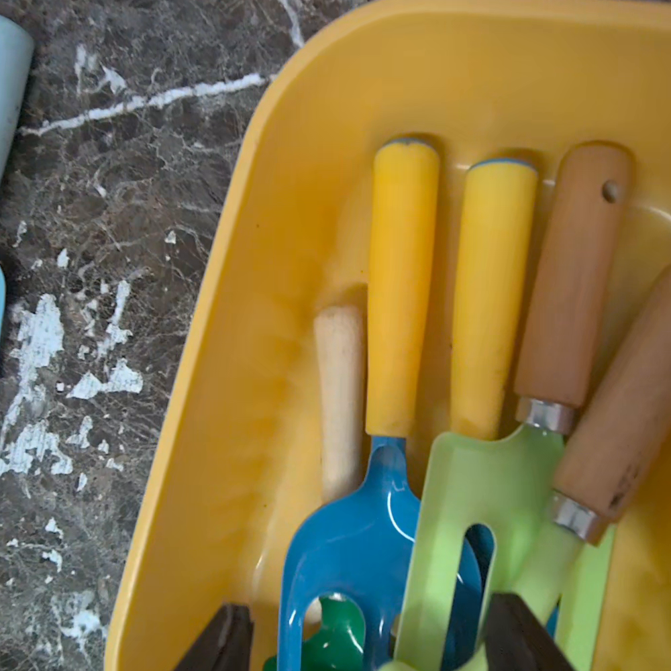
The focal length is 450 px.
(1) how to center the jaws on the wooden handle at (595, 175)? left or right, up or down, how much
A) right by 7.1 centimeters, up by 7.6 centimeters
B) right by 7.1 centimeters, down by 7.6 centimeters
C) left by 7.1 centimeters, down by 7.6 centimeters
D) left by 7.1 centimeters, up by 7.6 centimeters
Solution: A
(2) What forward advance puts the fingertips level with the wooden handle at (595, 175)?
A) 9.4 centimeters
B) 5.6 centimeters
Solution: A
